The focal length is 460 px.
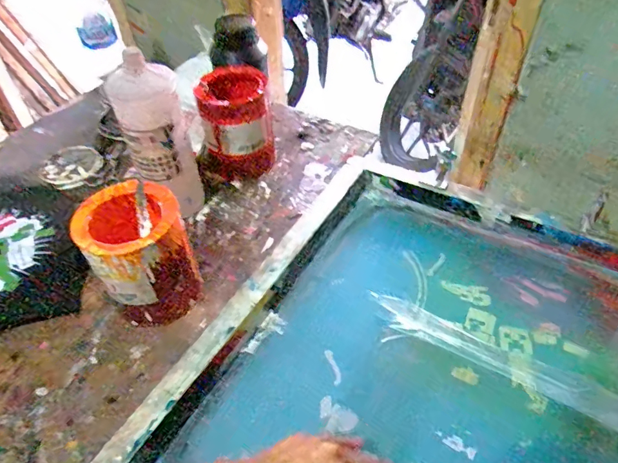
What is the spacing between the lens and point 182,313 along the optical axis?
0.560 meters

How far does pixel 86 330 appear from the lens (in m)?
0.556

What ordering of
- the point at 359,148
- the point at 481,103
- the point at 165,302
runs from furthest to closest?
the point at 359,148, the point at 481,103, the point at 165,302

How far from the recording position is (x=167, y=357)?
53.3cm

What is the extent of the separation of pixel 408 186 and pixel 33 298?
517 mm

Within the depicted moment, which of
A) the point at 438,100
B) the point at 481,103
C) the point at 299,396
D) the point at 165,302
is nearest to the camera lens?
the point at 299,396

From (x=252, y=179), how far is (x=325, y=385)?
362mm

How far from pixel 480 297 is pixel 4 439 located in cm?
54.9

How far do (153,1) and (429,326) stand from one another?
2.632ft

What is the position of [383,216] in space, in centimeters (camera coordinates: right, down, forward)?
(10.6, -2.1, 67.2)

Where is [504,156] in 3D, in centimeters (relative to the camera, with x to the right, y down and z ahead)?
(30.5, -11.7, 73.5)

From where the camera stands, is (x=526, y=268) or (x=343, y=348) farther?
(x=526, y=268)

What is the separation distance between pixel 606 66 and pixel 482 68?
15.3 centimetres

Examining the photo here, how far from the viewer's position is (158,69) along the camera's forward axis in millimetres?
572

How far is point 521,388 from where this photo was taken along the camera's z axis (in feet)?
1.587

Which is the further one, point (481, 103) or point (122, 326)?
point (481, 103)

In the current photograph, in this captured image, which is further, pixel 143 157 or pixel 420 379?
pixel 143 157

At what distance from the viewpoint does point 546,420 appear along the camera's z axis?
458mm

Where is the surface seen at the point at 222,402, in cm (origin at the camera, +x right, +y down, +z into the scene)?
(-9.3, 18.2, 48.8)

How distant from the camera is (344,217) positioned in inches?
26.25

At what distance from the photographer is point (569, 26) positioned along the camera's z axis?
0.586 meters

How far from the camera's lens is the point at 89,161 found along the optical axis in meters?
0.771

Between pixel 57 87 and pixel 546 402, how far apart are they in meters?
2.232
